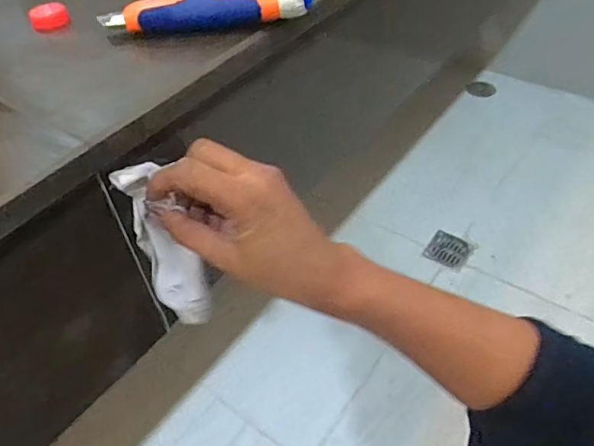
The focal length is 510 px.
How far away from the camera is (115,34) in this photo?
0.390 metres

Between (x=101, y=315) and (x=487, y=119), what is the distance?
1522mm

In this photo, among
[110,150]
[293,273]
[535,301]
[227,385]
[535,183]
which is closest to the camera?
[110,150]

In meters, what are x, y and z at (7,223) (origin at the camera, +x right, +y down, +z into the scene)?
(-0.158, 0.000, 0.278)

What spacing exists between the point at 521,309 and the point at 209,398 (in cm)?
74.4

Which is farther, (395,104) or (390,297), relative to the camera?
(395,104)

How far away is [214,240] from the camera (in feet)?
1.134

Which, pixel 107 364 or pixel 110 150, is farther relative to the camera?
pixel 107 364

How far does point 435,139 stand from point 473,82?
10.32 inches

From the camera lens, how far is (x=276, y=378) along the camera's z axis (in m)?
1.063

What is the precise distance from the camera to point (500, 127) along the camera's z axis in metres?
1.606

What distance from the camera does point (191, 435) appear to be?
1.006 metres

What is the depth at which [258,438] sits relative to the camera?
3.264 feet

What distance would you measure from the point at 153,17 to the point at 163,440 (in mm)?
867

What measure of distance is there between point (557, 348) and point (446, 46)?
1.752 meters

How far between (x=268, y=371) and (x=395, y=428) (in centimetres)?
28.2

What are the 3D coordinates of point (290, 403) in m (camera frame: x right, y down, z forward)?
(-0.012, 0.366, 1.030)

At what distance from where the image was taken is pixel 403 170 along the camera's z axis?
5.548ft

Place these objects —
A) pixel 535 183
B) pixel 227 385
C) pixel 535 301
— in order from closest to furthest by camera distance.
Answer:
pixel 227 385
pixel 535 301
pixel 535 183

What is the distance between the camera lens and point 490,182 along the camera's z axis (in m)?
1.518

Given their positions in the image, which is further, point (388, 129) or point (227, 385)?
point (388, 129)

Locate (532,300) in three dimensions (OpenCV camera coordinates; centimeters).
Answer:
(54.7, 18.0, 119.3)

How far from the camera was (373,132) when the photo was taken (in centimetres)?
214.2
